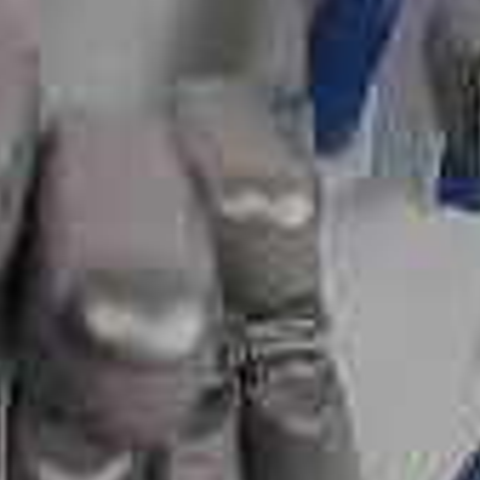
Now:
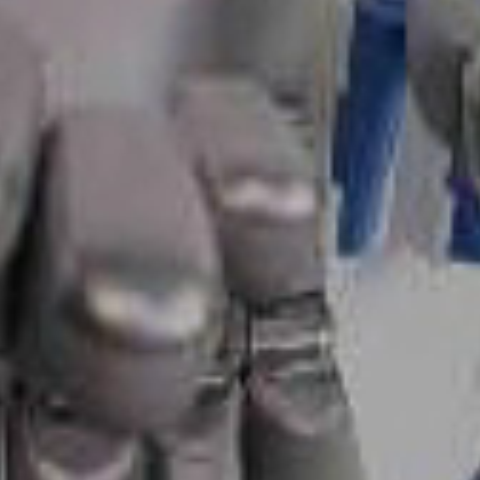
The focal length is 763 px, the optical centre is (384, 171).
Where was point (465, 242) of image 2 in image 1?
[457, 188]
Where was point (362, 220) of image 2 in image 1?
[350, 147]
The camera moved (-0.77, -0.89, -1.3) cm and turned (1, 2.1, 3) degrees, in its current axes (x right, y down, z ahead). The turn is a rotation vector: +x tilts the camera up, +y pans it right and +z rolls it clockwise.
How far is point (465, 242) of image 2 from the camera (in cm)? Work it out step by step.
In image 1: (457, 188)
Lens distortion: too large to triangulate
Estimated depth ≈ 18.8 cm
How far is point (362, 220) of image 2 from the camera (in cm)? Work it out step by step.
In image 1: (350, 147)
Lens distortion: too large to triangulate
Estimated depth ≈ 16.0 cm
